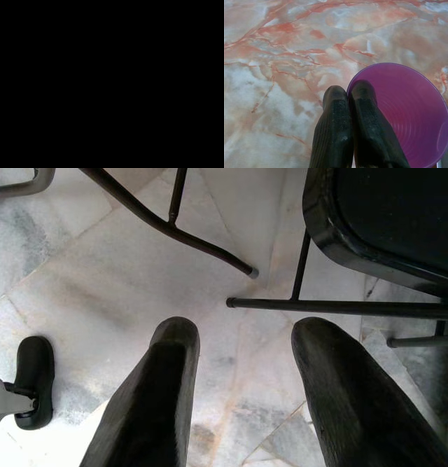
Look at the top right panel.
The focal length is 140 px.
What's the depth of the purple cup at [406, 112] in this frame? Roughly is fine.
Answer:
Approx. 13cm.
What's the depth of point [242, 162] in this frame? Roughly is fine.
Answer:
Approx. 15cm.
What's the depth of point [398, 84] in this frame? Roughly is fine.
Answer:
Approx. 12cm.
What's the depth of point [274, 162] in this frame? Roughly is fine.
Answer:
Approx. 15cm.
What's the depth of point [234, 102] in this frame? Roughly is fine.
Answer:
Approx. 18cm.
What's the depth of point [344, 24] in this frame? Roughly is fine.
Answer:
Approx. 28cm.
